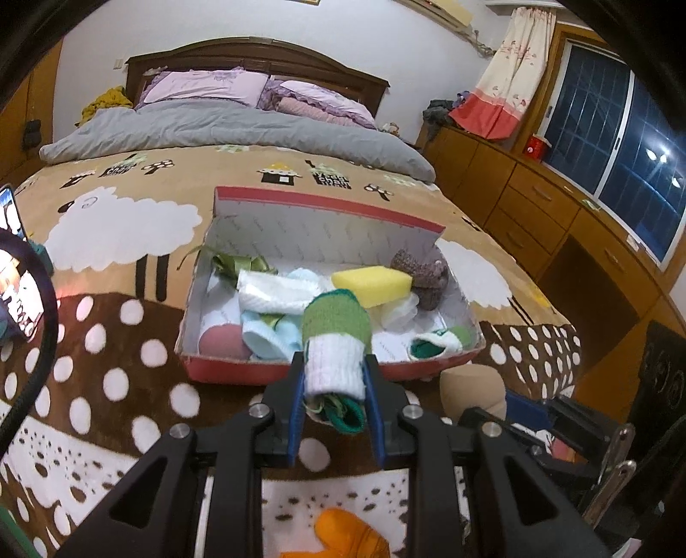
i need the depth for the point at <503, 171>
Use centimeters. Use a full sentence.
The depth of the point at <503, 171> is 126.0 cm.
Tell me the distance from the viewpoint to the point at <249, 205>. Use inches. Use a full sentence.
The estimated depth of the point at <249, 205> from the camera is 10.0 in.
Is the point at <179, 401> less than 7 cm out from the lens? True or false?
false
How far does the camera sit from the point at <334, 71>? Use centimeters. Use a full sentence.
In this image, the depth of the point at <334, 71> is roughly 149.0 cm.
